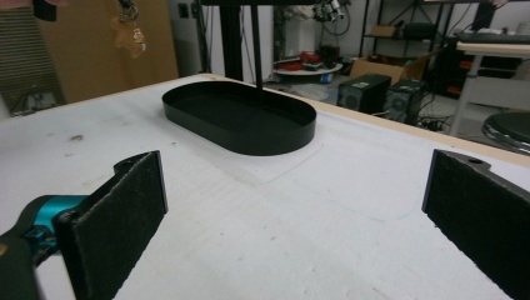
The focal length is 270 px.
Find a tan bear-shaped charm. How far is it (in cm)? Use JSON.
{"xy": [129, 40], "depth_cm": 36.6}
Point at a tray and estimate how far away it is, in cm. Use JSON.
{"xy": [253, 120], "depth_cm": 44.4}
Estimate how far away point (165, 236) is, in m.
0.232
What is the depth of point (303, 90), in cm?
277.7
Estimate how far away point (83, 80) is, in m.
1.790
